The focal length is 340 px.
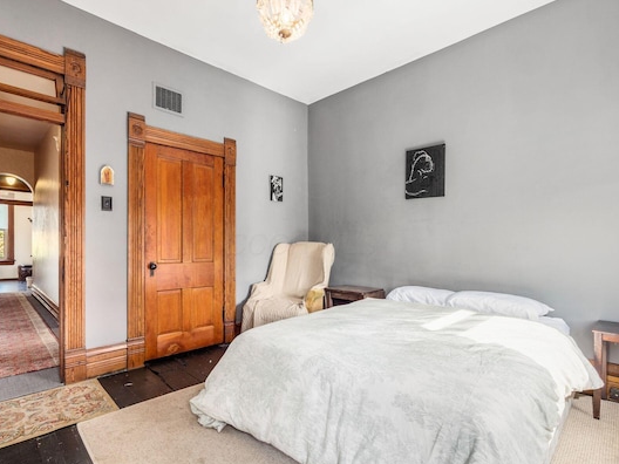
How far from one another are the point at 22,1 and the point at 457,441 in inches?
156

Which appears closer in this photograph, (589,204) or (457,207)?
(589,204)

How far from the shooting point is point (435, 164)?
11.8 feet

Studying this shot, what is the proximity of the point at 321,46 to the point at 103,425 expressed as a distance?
12.2 feet

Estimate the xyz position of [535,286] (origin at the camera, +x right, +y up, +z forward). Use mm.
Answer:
(1931, -473, 2934)

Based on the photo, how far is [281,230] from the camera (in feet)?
14.9

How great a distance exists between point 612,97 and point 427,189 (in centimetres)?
154

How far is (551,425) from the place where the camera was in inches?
52.3

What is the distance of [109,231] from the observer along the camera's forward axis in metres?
3.01

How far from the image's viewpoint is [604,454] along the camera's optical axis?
6.21 ft

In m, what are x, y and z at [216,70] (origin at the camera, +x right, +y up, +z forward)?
(-1.06, 1.81, 3.86)

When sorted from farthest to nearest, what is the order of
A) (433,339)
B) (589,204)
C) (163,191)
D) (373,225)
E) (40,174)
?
(40,174)
(373,225)
(163,191)
(589,204)
(433,339)

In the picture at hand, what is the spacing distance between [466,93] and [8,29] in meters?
3.89

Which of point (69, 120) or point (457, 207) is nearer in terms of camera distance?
point (69, 120)

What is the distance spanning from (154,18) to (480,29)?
9.84 ft

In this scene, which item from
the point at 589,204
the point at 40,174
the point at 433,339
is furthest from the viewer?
the point at 40,174

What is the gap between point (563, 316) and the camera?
2800 millimetres

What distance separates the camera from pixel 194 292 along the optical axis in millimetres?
3611

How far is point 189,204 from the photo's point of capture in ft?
11.8

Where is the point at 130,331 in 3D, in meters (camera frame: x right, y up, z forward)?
(-1.67, -0.93, 3.08)

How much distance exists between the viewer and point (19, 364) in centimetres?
307

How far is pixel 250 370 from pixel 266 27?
2.04 m

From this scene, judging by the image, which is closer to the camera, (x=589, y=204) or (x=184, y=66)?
(x=589, y=204)
